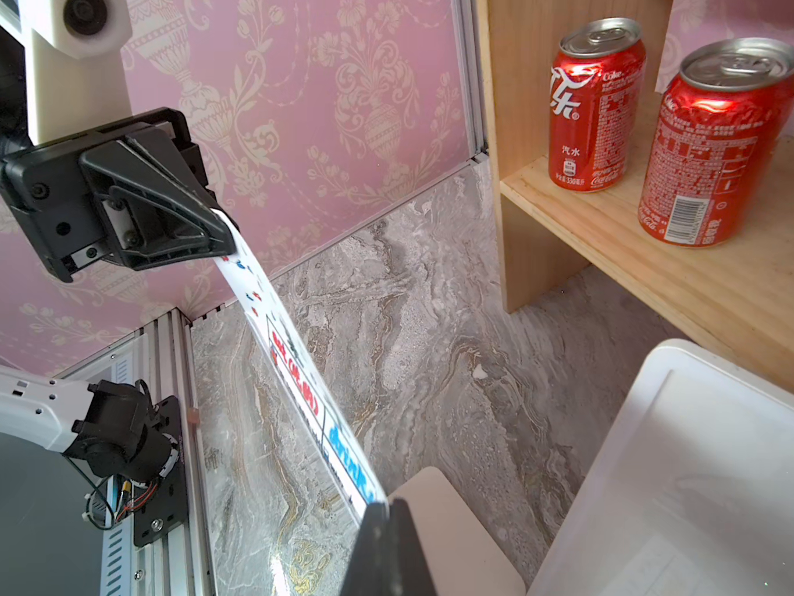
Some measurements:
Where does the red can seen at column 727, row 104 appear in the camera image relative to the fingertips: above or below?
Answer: Above
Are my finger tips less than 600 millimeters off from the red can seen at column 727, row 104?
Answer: Yep
